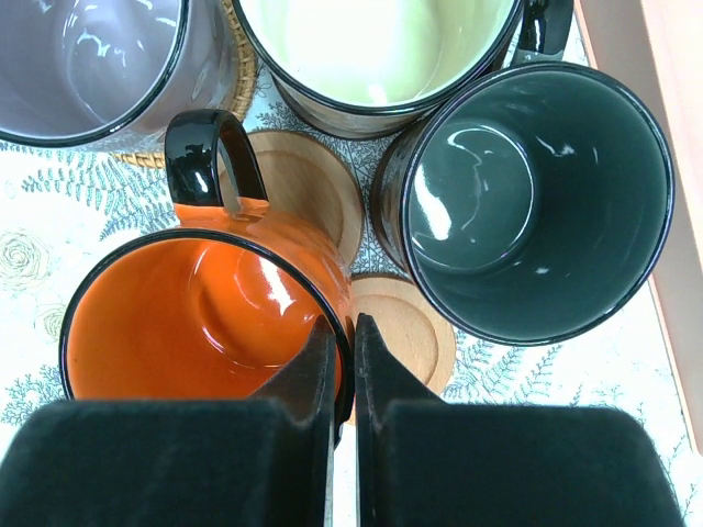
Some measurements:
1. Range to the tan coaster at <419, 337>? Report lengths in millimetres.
~239 mm
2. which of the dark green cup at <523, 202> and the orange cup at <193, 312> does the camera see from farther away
the dark green cup
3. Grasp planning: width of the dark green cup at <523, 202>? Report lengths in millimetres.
~89 mm
